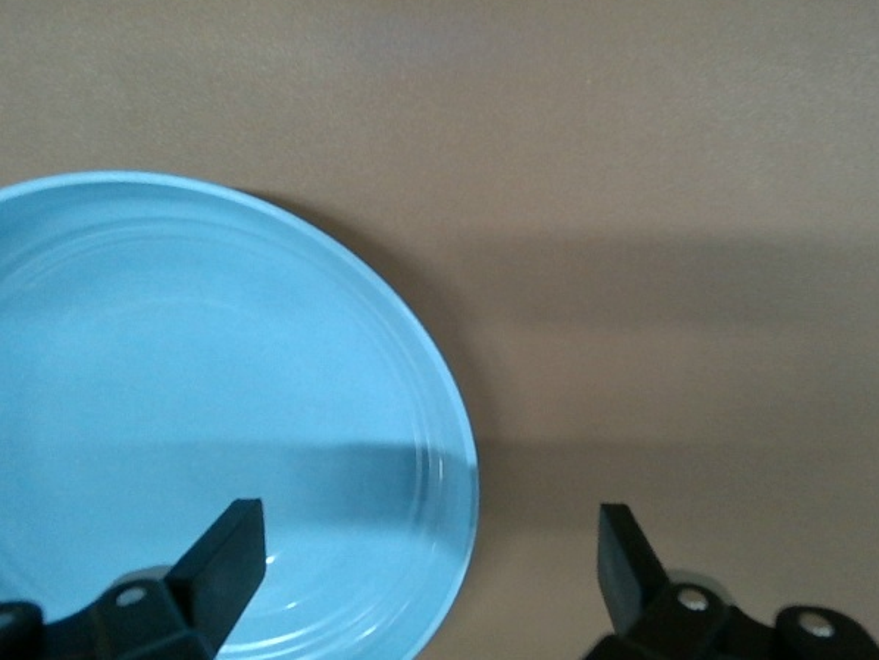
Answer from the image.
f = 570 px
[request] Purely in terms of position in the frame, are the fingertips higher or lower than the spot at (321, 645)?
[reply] The fingertips are higher in the frame.
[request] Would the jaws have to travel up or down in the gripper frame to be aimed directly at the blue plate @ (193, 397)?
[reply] In the gripper's frame, the vertical direction toward the blue plate @ (193, 397) is up.
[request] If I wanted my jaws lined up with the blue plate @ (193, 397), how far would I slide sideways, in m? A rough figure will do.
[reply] The lateral offset of the blue plate @ (193, 397) from the gripper fingertips is 0.08m to the left.
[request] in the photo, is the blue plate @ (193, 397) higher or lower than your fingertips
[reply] The blue plate @ (193, 397) is higher in the photo.
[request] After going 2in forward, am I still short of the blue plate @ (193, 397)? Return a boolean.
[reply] False
